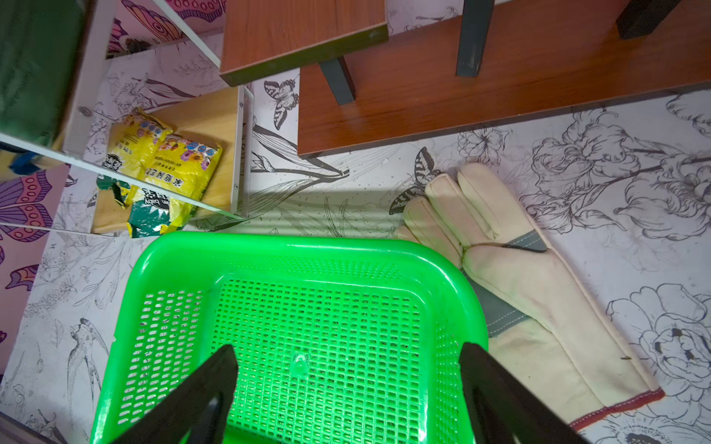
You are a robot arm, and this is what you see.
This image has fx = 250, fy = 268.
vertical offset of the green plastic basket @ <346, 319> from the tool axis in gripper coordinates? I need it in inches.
Down by 5.9 inches

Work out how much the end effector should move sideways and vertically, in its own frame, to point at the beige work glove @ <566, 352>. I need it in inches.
Right by 7.8 inches, then down by 4.6 inches

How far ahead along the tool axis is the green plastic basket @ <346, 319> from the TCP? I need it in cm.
15.6 centimeters

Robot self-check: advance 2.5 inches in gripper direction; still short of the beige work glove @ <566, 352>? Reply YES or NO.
YES

